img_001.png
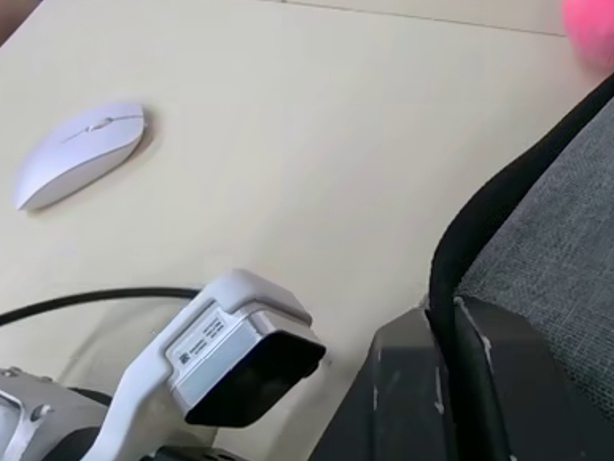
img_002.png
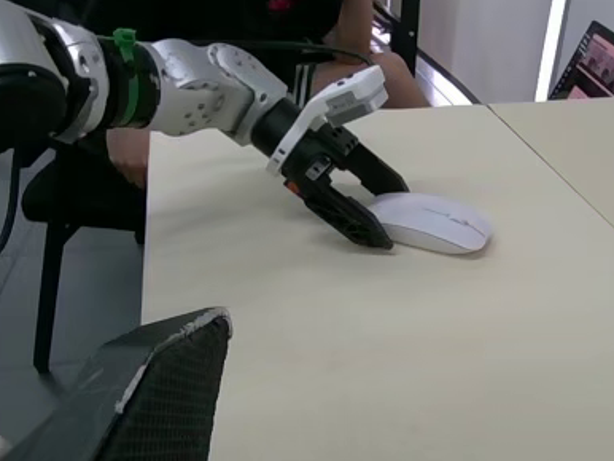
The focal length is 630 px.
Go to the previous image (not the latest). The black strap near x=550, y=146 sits 5.2 inches from the camera.
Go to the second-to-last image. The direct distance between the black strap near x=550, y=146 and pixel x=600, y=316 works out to 2.0 inches.
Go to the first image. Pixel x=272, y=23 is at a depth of 17.6 inches.
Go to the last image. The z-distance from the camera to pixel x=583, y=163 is 24.1 inches.
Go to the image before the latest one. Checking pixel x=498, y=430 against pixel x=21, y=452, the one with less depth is pixel x=498, y=430.
